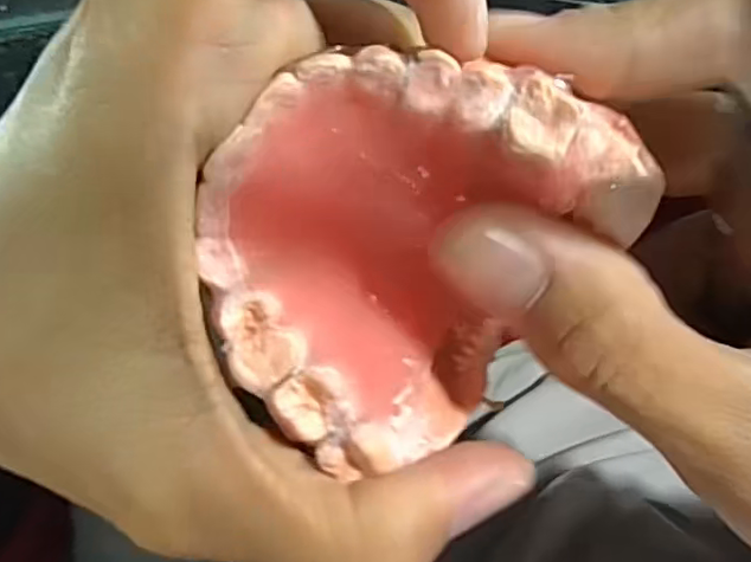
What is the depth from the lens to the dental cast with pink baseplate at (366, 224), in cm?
10.6
